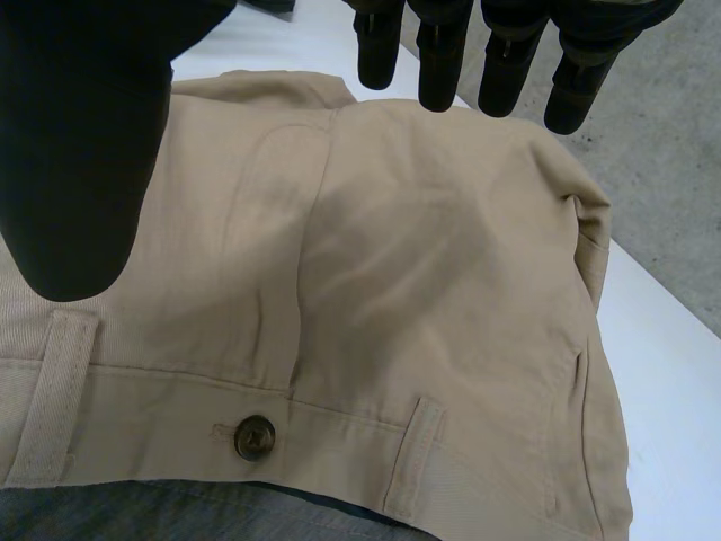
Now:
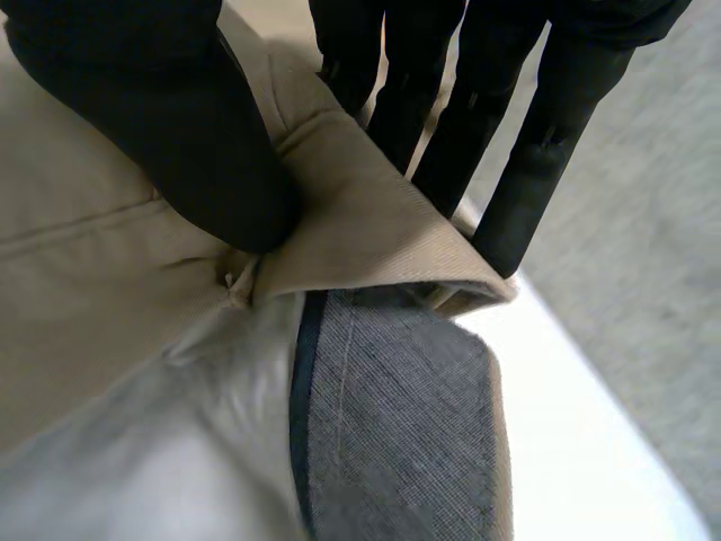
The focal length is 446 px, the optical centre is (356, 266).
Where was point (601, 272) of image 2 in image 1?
[654, 199]
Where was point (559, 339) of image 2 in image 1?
[620, 261]
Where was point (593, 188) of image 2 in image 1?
[635, 128]
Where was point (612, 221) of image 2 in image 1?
[657, 153]
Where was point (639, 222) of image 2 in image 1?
[683, 149]
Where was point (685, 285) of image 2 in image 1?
out of view
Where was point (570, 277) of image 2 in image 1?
[628, 208]
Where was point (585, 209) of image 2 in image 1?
[631, 147]
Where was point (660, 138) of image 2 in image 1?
[691, 72]
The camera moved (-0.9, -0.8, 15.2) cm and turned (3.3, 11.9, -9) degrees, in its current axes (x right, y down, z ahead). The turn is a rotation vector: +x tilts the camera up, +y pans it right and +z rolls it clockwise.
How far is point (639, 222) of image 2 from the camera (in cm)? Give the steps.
In image 1: (683, 149)
Lens distortion: small
With the camera's turn undone = (683, 149) rotated by (-3.3, -11.9, 9) degrees = (566, 227)
Disparity in x = 566 - 639 = -73 px
Pixels from centre = 566 - 356 = 210 px
Depth = (focal length * move right - pixels from centre * move ahead) / disparity = (446 * (-0.9) - 210 * 15.2) / (-73) = (-401.4 - 3192) / (-73) = -3593.4 / (-73) = 49.2 cm
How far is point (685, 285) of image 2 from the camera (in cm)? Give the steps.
In image 1: out of view, so can't triangulate
Depth by eye ≈ 49.4 cm
